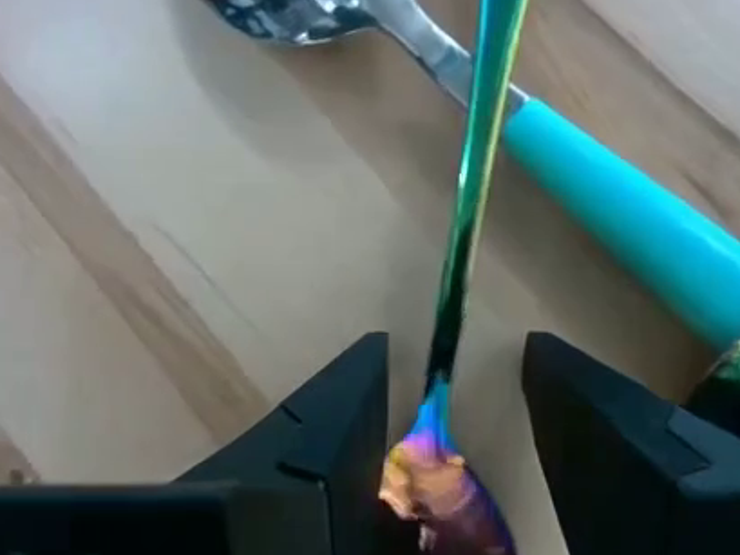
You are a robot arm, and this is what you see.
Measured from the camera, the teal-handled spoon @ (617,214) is 9.6 cm away.
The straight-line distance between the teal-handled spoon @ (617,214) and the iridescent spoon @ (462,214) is 2.6 cm.
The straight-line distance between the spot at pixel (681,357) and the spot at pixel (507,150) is 4.9 cm.
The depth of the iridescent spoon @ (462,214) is 10.3 cm.
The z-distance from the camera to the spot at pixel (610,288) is 10.5 cm.
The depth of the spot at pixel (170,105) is 11.6 cm.
